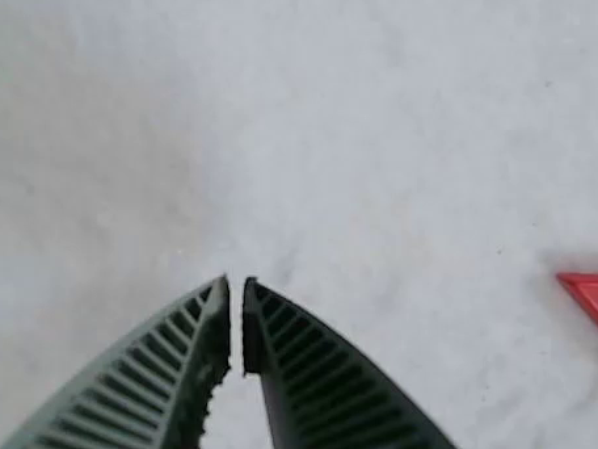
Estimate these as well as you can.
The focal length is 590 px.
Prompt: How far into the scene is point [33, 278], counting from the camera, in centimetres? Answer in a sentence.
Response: From the lens, point [33, 278] is about 14.3 centimetres away.

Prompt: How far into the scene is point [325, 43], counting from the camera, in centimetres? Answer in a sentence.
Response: From the lens, point [325, 43] is about 14.1 centimetres away.

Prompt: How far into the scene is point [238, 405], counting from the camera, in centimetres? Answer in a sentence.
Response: From the lens, point [238, 405] is about 15.0 centimetres away.

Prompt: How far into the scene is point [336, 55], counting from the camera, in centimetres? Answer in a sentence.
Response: From the lens, point [336, 55] is about 14.1 centimetres away.

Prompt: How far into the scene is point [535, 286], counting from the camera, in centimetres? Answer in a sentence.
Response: From the lens, point [535, 286] is about 15.2 centimetres away.

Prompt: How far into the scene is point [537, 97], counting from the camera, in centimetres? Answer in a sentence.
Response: From the lens, point [537, 97] is about 14.6 centimetres away.

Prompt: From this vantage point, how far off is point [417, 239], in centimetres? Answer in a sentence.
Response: The distance between the camera and point [417, 239] comes out to 14.9 centimetres.

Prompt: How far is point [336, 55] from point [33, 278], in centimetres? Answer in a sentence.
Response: In the real scene, point [336, 55] and point [33, 278] are separated by 9.1 centimetres, point to point.

